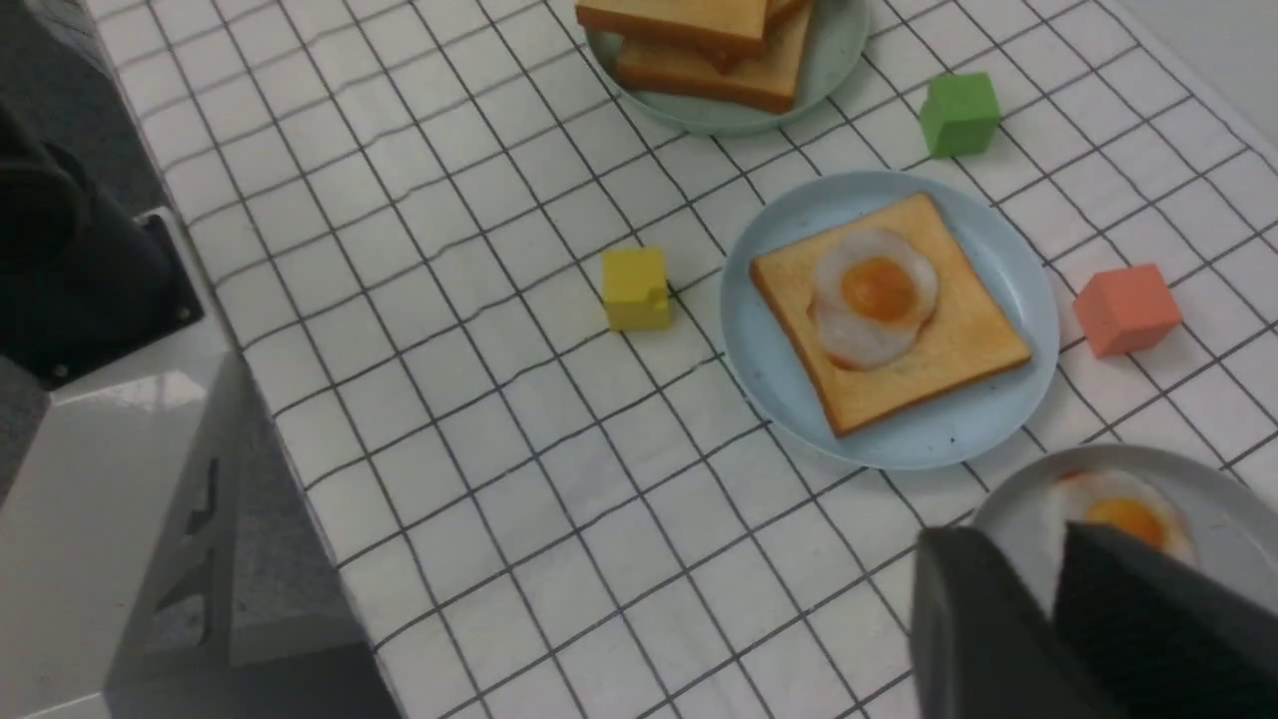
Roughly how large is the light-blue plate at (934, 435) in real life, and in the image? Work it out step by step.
Physical span ≈ 18.6 cm
Edges: (721, 320), (1057, 320)
Span in pixels = 1057 − 721 = 336 px
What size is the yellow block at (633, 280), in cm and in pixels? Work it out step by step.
Physical span ≈ 4.6 cm
Edges: (631, 248), (638, 329)
Span in pixels = √((638 − 631)² + (329 − 248)²) = 81 px
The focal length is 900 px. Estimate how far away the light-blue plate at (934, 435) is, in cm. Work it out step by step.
Distance from the camera = focal length × physical span ÷ span in pixels = 900 × 18.6 ÷ 336 = 49.8 cm
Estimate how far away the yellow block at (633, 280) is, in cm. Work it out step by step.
Distance from the camera = focal length × physical span ÷ span in pixels = 900 × 4.6 ÷ 81 = 51.1 cm
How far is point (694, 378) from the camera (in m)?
0.513
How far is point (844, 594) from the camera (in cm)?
46.2
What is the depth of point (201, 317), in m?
0.531
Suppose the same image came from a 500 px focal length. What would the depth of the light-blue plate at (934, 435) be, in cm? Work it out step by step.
Distance from the camera = focal length × physical span ÷ span in pixels = 500 × 18.6 ÷ 336 = 27.7 cm
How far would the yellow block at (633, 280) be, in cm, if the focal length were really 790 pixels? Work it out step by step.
Distance from the camera = focal length × physical span ÷ span in pixels = 790 × 4.6 ÷ 81 = 44.9 cm
